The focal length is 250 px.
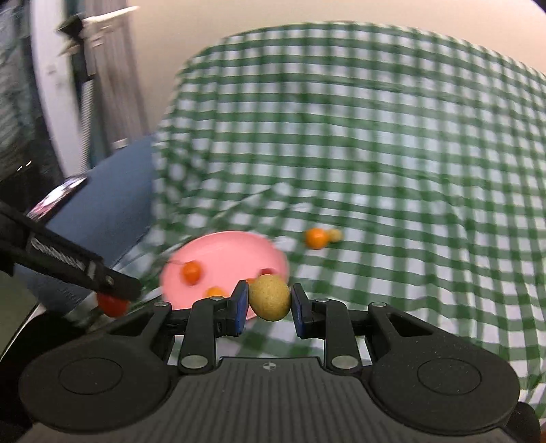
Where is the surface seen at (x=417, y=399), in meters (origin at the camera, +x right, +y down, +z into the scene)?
(0.031, 0.036, 0.038)

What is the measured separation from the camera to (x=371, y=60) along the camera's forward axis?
0.509 metres

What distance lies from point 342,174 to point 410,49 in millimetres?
404

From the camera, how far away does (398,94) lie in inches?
20.25

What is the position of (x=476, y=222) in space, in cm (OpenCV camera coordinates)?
(43.0, -1.2, 40.6)

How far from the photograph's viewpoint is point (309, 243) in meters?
0.433

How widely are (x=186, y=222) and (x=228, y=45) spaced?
52.4 centimetres

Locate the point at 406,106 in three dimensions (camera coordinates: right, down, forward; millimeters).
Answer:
(336, -301, 514)

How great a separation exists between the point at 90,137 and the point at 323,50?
820 millimetres

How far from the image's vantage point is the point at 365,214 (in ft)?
1.619

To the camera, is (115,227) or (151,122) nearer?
(115,227)

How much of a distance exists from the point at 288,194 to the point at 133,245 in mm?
343

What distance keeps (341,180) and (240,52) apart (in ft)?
1.487

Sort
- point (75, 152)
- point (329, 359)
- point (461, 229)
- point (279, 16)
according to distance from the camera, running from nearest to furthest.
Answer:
point (329, 359), point (461, 229), point (279, 16), point (75, 152)

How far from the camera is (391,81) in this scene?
0.512m

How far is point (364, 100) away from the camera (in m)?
0.541

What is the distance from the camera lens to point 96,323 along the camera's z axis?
0.298 m

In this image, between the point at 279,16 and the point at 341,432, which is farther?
the point at 279,16

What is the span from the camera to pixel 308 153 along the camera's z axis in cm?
59.1

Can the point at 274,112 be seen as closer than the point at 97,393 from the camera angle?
No

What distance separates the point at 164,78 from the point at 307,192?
80.1 centimetres

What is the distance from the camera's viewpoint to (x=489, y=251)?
0.364 m

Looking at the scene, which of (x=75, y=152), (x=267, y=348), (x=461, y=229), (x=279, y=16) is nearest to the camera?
(x=267, y=348)
